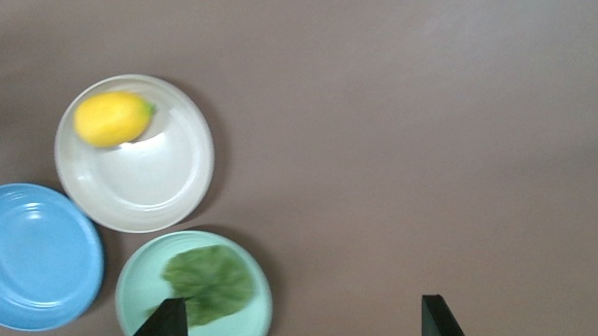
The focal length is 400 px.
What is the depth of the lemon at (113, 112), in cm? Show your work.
True size: about 6.0 cm
Endpoints: (110, 92), (118, 143)
Size in pixels = sqrt((118 - 110)^2 + (143 - 92)^2) = 52 px
Depth = focal length * true size / size in pixels = 400 * 6.0 / 52 = 46.2 cm
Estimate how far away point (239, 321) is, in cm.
52.5
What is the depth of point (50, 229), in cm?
52.8
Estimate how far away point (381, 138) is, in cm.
50.9
